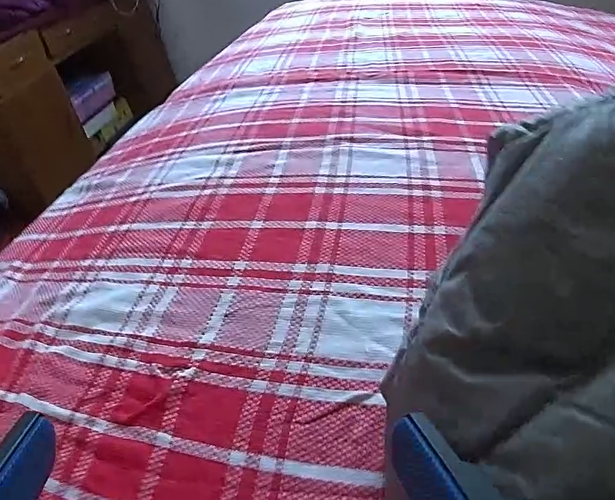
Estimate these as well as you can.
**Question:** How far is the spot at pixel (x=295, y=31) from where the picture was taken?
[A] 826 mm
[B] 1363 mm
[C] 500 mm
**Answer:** A

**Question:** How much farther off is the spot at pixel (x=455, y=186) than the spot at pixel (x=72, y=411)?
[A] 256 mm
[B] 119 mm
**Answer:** B

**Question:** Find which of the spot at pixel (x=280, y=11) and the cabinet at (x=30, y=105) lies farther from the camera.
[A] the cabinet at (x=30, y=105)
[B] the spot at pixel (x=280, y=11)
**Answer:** A

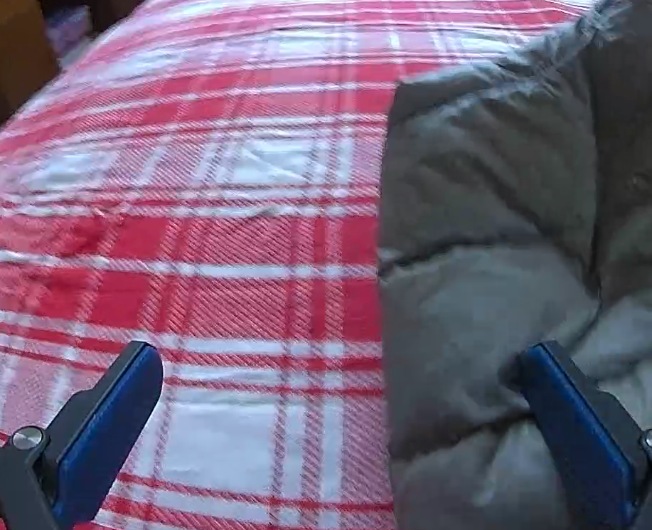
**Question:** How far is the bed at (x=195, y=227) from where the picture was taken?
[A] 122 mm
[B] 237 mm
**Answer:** B

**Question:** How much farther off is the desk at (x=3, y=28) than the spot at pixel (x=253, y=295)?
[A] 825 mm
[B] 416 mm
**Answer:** A

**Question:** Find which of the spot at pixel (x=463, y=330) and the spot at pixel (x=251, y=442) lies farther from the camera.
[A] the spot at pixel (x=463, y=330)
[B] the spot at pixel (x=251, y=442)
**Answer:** B

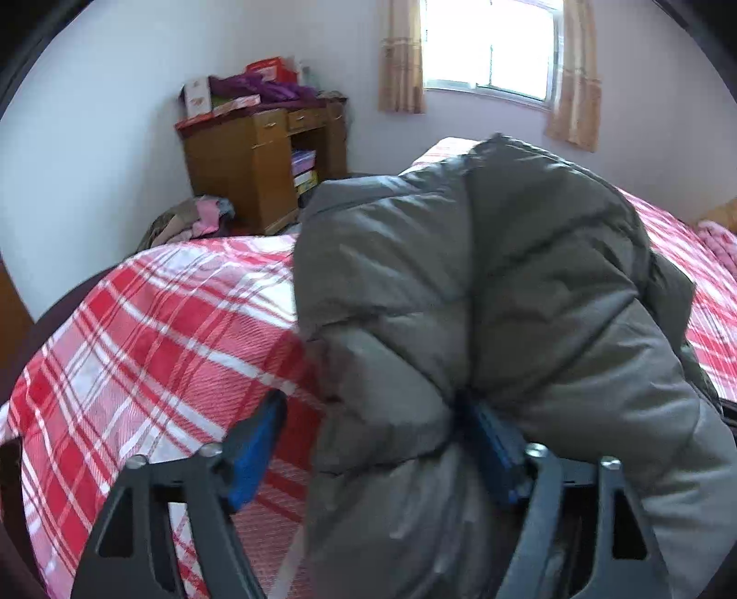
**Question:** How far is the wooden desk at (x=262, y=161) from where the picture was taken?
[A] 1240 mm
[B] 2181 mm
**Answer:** A

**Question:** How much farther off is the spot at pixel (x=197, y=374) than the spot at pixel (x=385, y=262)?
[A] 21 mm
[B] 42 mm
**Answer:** B

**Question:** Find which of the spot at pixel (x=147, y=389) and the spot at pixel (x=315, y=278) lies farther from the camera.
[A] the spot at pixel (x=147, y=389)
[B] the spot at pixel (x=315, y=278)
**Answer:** A

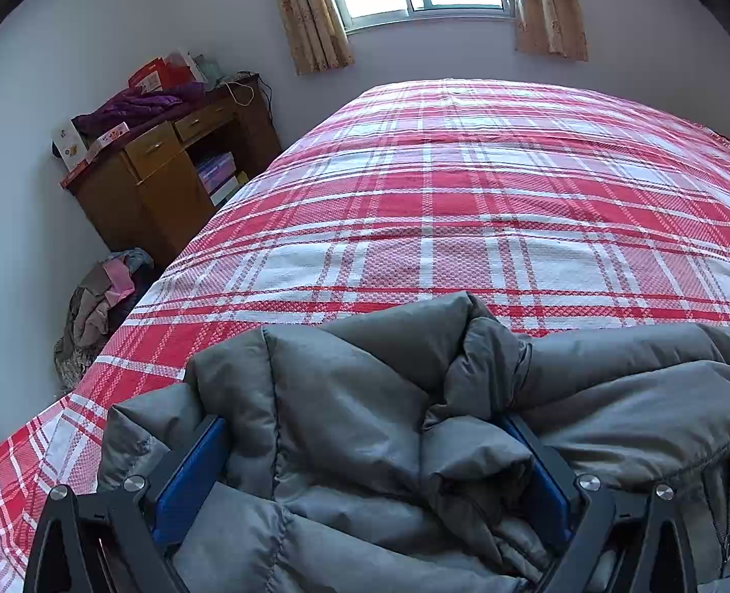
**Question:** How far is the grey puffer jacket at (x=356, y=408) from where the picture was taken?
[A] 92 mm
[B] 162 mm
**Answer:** A

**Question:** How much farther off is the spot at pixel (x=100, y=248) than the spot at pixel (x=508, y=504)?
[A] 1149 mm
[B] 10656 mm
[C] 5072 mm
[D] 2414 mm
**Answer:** A

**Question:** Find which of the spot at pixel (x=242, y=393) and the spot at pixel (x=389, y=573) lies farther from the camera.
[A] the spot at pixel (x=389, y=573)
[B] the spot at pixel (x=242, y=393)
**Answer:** B

